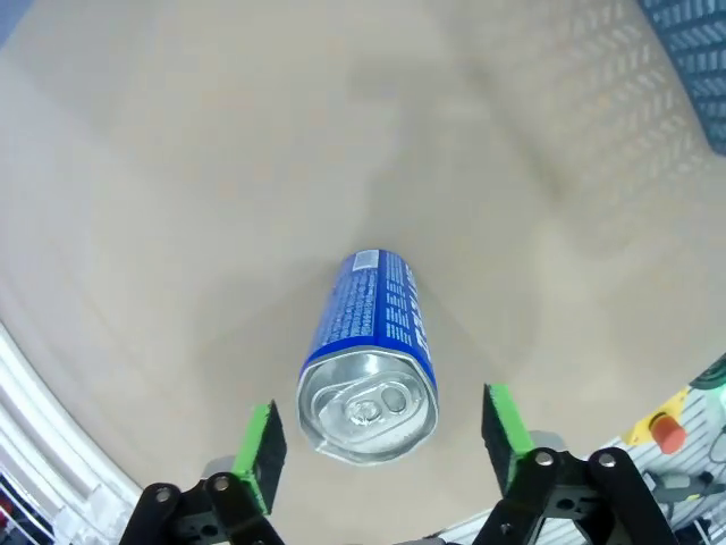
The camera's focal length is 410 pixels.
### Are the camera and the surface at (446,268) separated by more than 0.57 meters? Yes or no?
no

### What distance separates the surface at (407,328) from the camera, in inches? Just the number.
6

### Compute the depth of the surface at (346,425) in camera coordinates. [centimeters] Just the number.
14

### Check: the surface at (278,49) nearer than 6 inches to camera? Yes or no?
no

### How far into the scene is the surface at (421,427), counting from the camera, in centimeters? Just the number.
14

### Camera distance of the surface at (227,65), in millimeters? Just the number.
216

